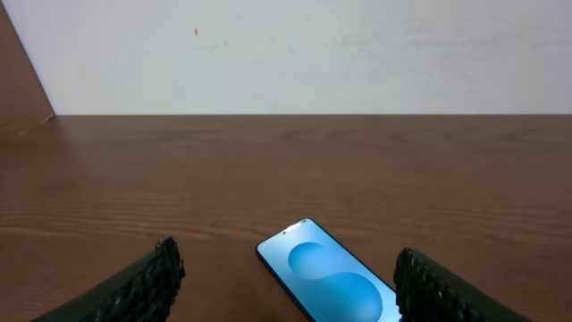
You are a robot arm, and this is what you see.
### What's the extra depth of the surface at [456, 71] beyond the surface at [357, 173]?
The surface at [456, 71] is 5.2 in farther back.

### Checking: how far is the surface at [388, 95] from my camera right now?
Maybe 23.3 in.

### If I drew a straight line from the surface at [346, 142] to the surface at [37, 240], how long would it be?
Around 17.5 in.

